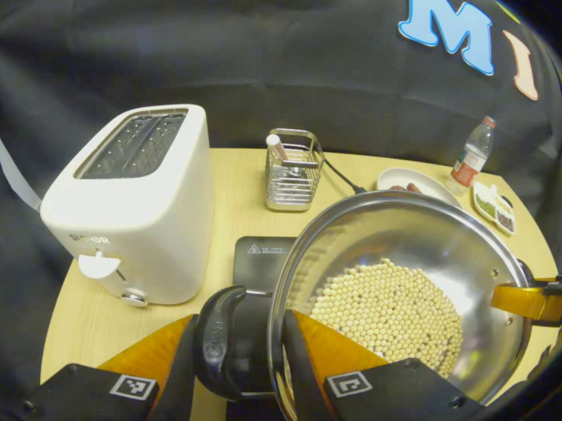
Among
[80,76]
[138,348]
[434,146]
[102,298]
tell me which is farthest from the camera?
[434,146]

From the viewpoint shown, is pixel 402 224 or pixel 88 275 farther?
pixel 402 224

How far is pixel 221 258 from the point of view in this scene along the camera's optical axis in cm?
31.8

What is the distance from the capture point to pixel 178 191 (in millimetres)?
179

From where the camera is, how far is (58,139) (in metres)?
0.379

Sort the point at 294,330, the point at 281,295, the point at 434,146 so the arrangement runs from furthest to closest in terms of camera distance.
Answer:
the point at 434,146 → the point at 281,295 → the point at 294,330

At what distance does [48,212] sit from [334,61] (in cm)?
49.3

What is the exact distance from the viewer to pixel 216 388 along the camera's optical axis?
89mm

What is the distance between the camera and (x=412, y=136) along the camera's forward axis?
0.518 meters

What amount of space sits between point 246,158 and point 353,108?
257 millimetres

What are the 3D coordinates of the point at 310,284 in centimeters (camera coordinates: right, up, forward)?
(2.8, -7.4, 20.7)

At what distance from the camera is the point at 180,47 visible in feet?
1.012

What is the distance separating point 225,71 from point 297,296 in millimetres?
416

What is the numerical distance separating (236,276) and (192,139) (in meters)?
0.170

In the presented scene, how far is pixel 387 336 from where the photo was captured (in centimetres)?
18.4

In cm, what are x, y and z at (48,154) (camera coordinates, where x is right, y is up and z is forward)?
(-58.4, 17.0, 40.0)

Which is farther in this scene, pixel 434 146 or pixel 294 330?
pixel 434 146

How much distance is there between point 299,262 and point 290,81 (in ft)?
1.272

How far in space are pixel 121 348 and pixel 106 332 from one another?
0.032 meters

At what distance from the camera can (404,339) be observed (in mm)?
181

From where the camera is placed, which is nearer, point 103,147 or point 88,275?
point 88,275

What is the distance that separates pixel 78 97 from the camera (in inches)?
12.88

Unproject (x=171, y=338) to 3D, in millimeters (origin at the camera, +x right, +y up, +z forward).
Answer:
(-55, -79, 105)
